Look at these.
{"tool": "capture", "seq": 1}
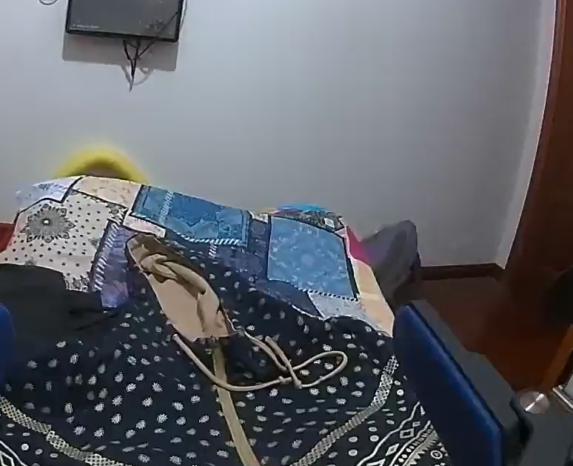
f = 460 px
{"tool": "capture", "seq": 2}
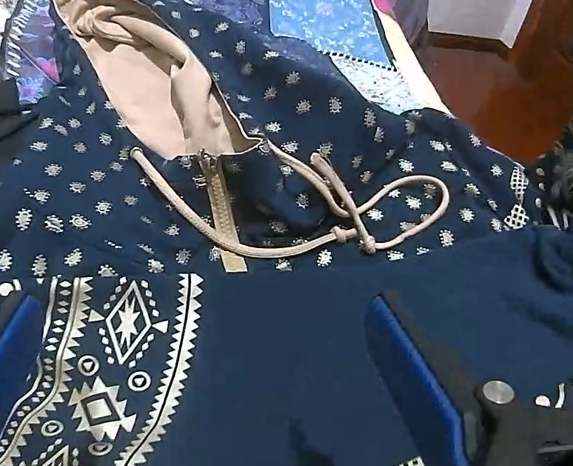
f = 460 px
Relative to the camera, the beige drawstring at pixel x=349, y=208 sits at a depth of 29 cm.
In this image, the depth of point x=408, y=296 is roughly 27 cm.
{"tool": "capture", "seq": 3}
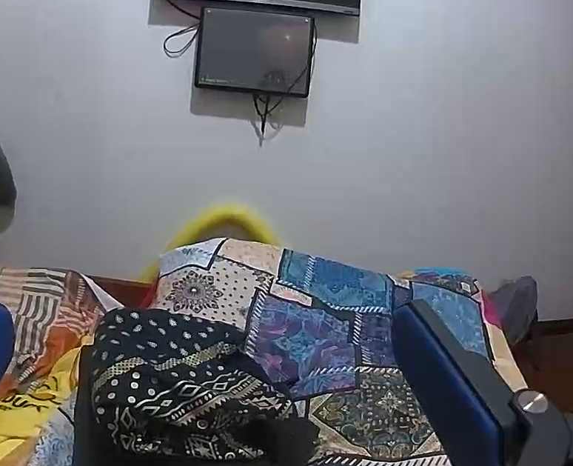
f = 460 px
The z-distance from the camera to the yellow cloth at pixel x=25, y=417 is 45 cm.
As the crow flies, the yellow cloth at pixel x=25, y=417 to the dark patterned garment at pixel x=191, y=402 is 22 cm.
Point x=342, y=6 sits 144 cm from the camera.
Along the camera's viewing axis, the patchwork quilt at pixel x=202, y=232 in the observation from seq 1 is 93 cm out.
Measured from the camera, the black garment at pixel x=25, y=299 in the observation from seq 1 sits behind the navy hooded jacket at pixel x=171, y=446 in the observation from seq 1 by 13 cm.
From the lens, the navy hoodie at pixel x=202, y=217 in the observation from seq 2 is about 30 cm away.
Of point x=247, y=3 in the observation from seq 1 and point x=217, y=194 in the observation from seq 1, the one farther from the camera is point x=217, y=194 in the observation from seq 1.
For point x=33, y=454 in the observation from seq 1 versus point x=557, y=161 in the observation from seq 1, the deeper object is point x=557, y=161 in the observation from seq 1.
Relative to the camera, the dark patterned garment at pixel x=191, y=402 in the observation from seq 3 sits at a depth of 45 cm.
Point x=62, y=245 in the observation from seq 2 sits 24 cm from the camera.
